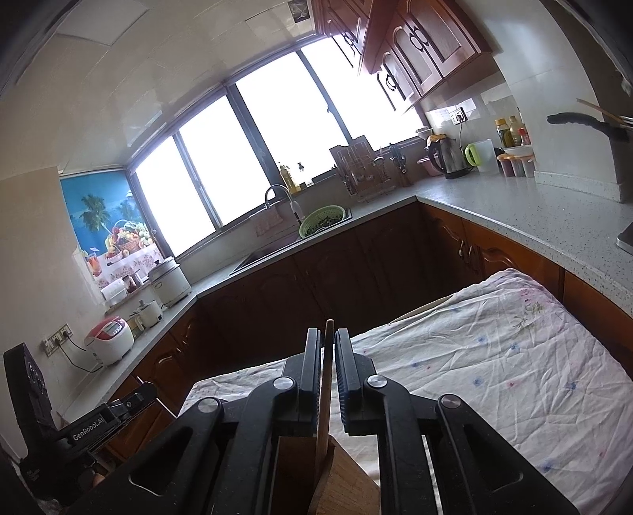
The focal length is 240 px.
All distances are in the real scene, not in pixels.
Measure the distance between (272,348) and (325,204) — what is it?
1.039 m

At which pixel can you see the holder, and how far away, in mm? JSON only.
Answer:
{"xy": [348, 475], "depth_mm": 130}

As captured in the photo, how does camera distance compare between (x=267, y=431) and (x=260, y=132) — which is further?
(x=260, y=132)

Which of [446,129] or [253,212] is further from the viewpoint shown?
[253,212]

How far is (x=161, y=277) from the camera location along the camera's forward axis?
1426mm

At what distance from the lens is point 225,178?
6.143ft

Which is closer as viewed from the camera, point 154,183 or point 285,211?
point 285,211

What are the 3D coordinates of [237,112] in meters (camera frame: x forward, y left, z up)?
(1.638, 0.701, 1.334)

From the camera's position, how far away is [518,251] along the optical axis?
1.375ft

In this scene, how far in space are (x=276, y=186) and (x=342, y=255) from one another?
783 mm

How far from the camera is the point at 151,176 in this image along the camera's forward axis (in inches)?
73.20

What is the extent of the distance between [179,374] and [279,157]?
5.509 ft

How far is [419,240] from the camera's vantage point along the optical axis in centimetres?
117.2

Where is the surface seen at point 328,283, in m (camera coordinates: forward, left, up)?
(1.314, -0.039, -0.063)

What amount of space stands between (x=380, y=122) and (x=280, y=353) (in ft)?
6.051

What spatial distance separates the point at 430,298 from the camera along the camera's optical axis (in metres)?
1.284

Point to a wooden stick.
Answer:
[325, 388]

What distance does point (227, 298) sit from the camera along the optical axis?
1.395 metres

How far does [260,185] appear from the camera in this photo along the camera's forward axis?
188.0 cm
